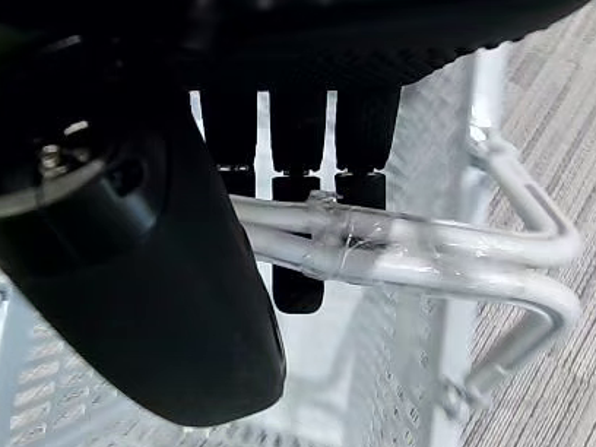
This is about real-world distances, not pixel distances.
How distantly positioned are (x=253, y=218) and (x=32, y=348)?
0.261m

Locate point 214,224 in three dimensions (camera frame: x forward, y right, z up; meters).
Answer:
(0.073, -0.014, 0.000)

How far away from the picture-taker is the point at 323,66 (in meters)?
0.069

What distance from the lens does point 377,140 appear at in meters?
0.117

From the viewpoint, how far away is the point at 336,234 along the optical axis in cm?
10.9

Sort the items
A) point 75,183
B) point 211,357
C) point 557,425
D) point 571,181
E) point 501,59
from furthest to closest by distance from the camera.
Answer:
point 571,181 > point 557,425 > point 501,59 > point 211,357 > point 75,183

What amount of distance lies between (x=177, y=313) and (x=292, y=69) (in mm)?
44

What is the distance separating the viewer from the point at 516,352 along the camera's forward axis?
0.160 m

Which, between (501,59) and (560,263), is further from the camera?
(501,59)

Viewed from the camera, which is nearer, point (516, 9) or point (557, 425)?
point (516, 9)

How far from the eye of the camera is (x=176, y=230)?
66 mm

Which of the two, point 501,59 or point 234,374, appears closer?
point 234,374

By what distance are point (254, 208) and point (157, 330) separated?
0.039 meters

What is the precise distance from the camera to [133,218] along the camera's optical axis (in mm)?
60

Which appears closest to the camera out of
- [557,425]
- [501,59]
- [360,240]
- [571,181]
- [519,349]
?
[360,240]

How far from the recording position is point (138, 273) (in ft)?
0.211

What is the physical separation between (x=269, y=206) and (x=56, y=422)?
0.304 meters

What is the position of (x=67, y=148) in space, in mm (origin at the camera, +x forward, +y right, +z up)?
(58, -31, 10)

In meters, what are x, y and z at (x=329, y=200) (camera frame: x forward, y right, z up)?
(0.108, 0.007, 0.006)

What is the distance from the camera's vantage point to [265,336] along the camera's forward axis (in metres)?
0.093

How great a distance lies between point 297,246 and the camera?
10.6cm

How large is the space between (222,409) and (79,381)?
286mm
